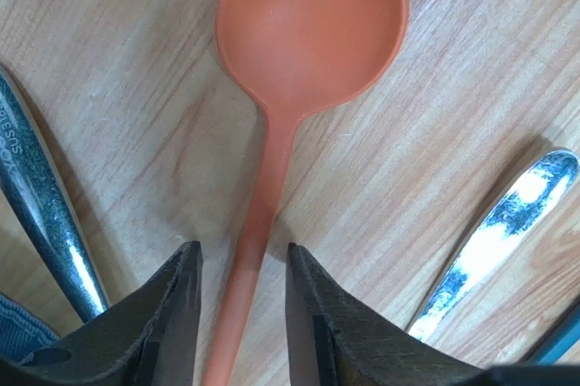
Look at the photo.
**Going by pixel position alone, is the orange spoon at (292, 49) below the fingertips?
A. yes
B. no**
B

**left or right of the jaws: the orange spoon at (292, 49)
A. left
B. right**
B

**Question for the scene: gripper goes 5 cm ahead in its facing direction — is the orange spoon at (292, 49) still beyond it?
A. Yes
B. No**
B

